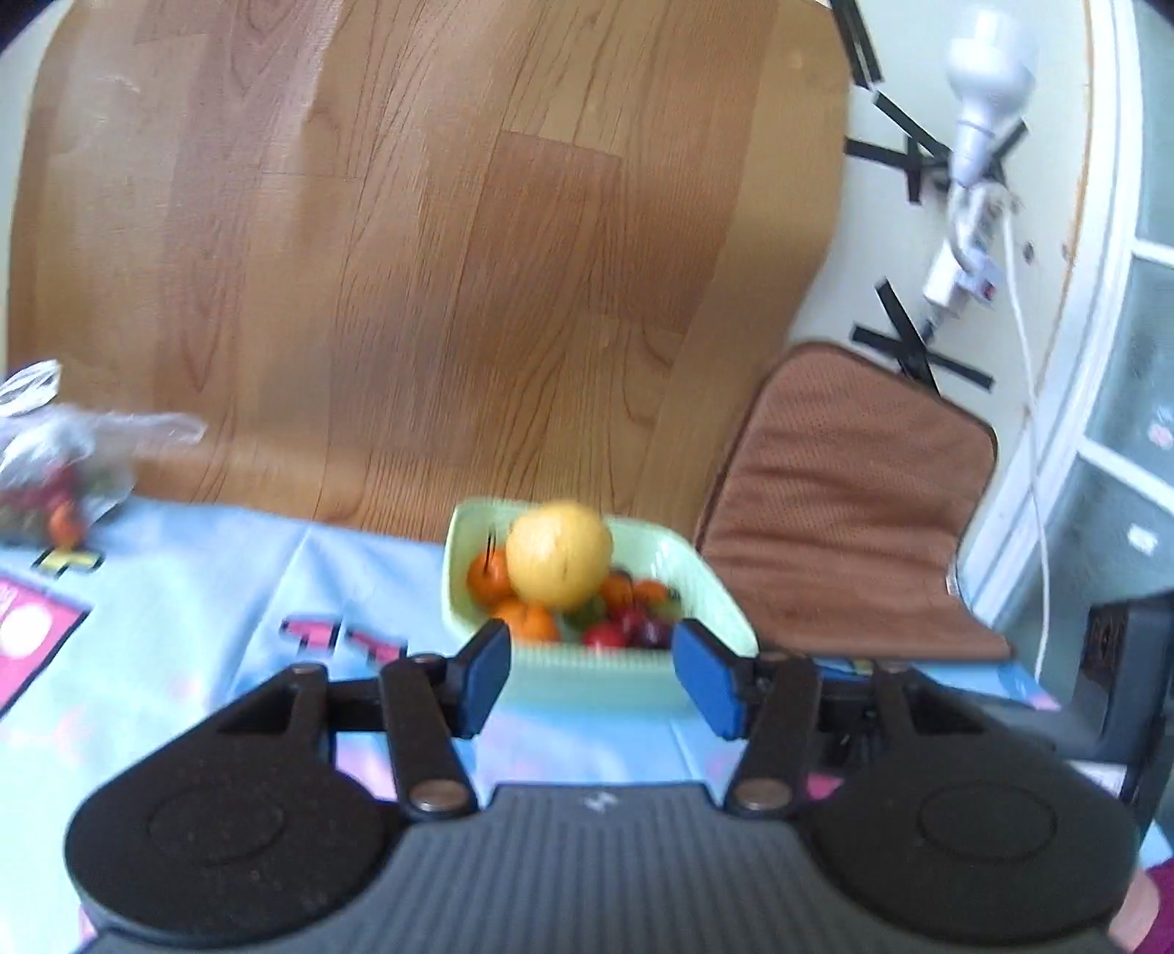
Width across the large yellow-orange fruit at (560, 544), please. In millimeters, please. 60
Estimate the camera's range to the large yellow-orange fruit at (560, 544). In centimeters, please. 29.8
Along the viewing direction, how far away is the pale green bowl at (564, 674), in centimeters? 25.1
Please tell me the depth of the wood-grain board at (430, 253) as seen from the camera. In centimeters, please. 34.9
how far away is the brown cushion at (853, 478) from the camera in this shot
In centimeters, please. 49.8
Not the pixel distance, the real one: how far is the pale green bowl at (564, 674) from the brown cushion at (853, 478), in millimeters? 377
